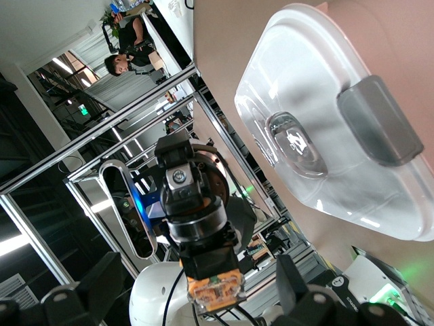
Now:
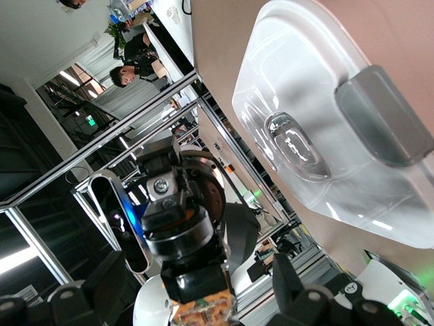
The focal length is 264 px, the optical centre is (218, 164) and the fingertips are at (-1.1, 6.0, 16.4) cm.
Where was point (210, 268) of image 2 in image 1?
[224, 249]
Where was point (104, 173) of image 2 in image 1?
[115, 163]
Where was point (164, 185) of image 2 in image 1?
[181, 175]
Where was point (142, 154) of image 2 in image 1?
[160, 147]
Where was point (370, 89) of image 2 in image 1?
[369, 96]
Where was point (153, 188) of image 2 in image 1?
[172, 178]
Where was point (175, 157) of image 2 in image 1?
[190, 151]
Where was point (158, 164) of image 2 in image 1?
[175, 157]
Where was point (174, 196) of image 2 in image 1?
[191, 186]
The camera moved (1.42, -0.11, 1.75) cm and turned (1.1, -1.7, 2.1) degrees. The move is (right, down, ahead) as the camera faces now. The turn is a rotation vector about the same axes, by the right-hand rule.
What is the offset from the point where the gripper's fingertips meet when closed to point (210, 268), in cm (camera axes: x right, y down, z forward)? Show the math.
Same point in image 1: (224, 249)
Lens distortion: small
With the camera's turn undone = (224, 249) rotated by (-1.1, 1.7, -2.1) degrees = (235, 254)
Disparity in x = 235 - 210 = 25 px
Pixels from centre = 235 - 218 = 17 px
Depth = (focal length * move right - pixels from centre * move ahead) / disparity = (264 * 1.42 - 17 * 1.75) / 25 = (374.88 - 29.75) / 25 = 345.13 / 25 = 13.8 cm
Right of the camera = (x - centre x) * depth / focal length = (210 - 218) * 13.8 / 264 = -0.4 cm
Down from the camera = (y - centre y) * depth / focal length = (268 - 164) * 13.8 / 264 = 5.4 cm
From the fingertips = (right, down, depth) - fingertips = (-0.4, 5.4, 13.8) - (-1.1, 6.0, 16.4) = (0.7, -0.6, -2.6) cm
Would closing now pinch that exact spot? maybe
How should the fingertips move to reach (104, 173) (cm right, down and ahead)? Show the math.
Same point in image 1: (115, 163)
Lens distortion: small
With the camera's turn undone = (115, 163) rotated by (-1.1, 1.7, -2.1) degrees = (124, 172)
Disparity in x = 124 - 104 = 20 px
Pixels from centre = 124 - 218 = -94 px
Depth = (focal length * move right - pixels from centre * move ahead) / disparity = (264 * 1.42 - (-94) * 1.75) / 20 = (374.88 - (-164.5)) / 20 = 539.38 / 20 = 27.0 cm
Right of the camera = (x - centre x) * depth / focal length = (104 - 218) * 27.0 / 264 = -11.7 cm
Down from the camera = (y - centre y) * depth / focal length = (173 - 164) * 27.0 / 264 = 0.9 cm
From the fingertips = (right, down, depth) - fingertips = (-11.7, 0.9, 27.0) - (-1.1, 6.0, 16.4) = (-10.6, -5.1, 10.6) cm
Would closing now pinch that exact spot? no
